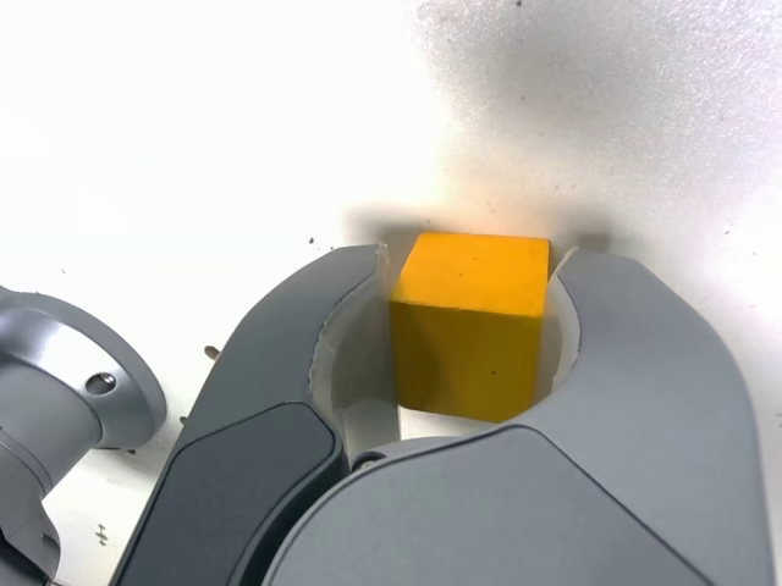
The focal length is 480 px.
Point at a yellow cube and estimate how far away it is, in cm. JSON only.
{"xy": [471, 324], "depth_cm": 11.8}
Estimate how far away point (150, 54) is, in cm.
14.6
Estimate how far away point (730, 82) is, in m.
0.110
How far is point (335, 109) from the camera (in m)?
0.139
